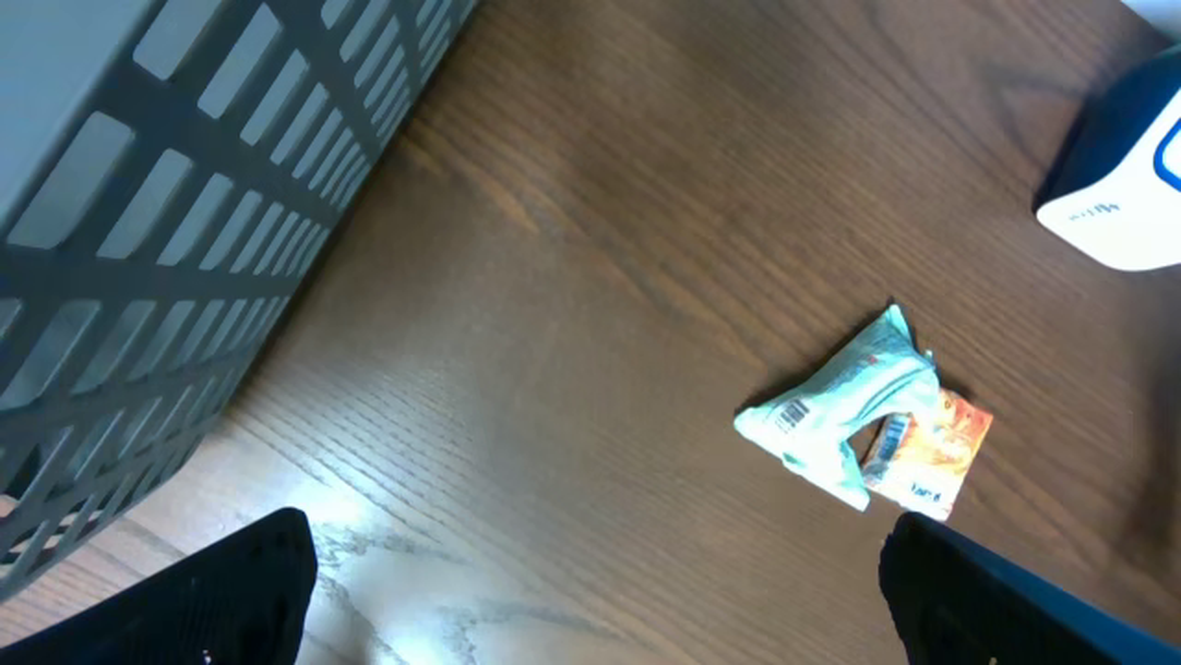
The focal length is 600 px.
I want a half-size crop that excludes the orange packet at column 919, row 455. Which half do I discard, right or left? right
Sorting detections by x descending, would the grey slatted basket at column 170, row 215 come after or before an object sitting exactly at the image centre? after
